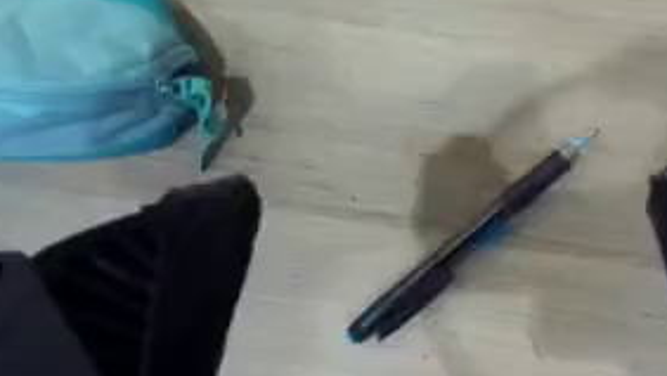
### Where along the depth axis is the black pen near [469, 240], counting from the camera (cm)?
The camera is 38.9 cm from the black pen near [469, 240].

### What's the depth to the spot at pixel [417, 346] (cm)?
The depth is 40.4 cm.

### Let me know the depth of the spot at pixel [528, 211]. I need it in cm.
About 38.7 cm from the camera.

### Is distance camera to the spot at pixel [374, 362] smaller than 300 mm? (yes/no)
No.

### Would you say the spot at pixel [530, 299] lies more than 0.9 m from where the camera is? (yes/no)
No.

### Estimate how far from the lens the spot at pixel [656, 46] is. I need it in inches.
Estimated at 14.4 in.

